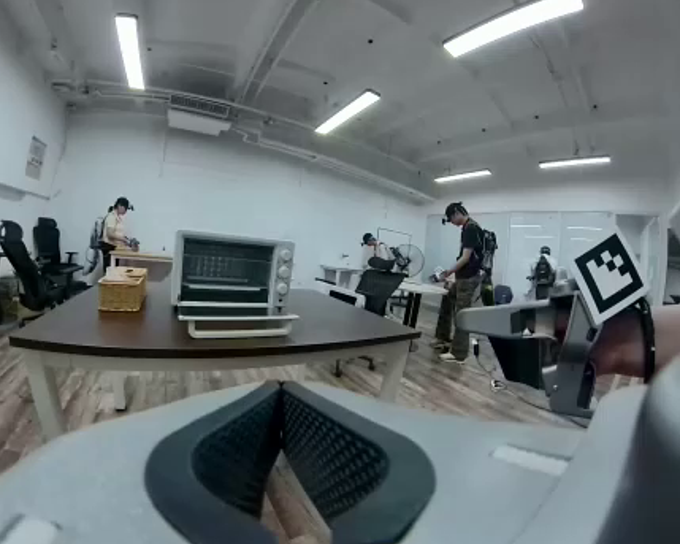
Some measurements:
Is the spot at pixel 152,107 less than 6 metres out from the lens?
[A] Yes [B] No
A

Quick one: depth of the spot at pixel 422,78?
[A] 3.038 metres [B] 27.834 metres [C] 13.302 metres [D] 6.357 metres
A

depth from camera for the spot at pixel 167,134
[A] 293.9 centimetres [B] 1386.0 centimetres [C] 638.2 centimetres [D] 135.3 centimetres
A

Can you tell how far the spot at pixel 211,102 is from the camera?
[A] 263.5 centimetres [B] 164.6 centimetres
A

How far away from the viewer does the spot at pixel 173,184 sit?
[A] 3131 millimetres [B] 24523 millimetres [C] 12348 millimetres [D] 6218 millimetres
A

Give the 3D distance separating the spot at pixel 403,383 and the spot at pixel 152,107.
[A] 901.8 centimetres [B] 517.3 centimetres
B

